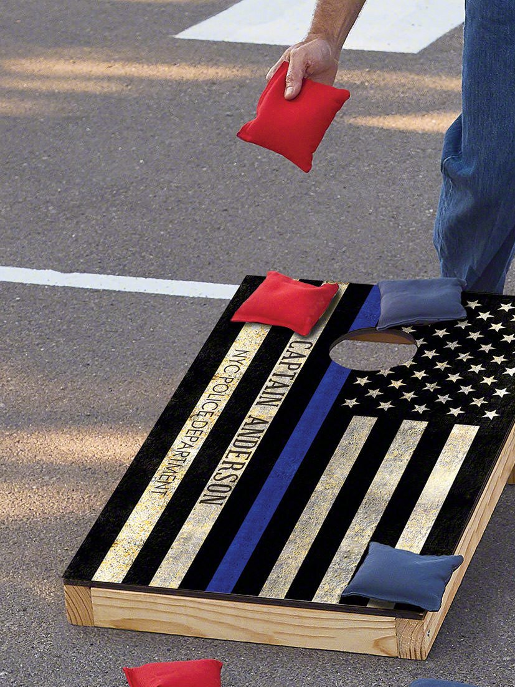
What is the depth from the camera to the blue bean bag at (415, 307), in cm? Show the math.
Edge pixels: (377, 323), (466, 312)
True span across the view ~ 19.1 cm
Span in the image = sqrt((466 - 377)**2 + (323 - 312)**2) = 90 px
Focal length ~ 2230 px
Distance = focal length * true span / span in the image = 2230 * 19.1 / 90 = 473.3 cm
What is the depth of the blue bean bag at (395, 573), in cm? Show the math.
Edge pixels: (342, 597), (462, 557)
True span across the view ~ 20.6 cm
Span in the image = sqrt((462 - 342)**2 + (597 - 557)**2) = 126 px
Distance = focal length * true span / span in the image = 2230 * 20.6 / 126 = 364.6 cm
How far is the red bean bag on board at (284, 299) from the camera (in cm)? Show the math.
Edge pixels: (231, 320), (338, 286)
True span across the view ~ 24.1 cm
Span in the image = sqrt((338 - 231)**2 + (320 - 286)**2) = 112 px
Distance = focal length * true span / span in the image = 2230 * 24.1 / 112 = 479.8 cm
